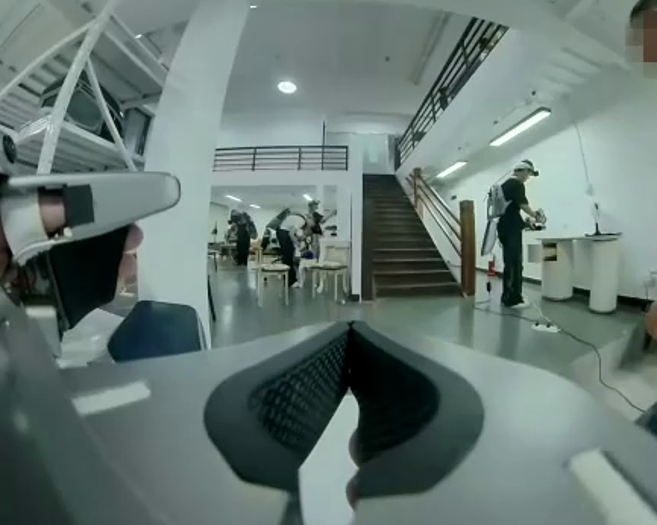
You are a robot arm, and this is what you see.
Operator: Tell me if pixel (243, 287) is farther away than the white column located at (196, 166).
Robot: yes
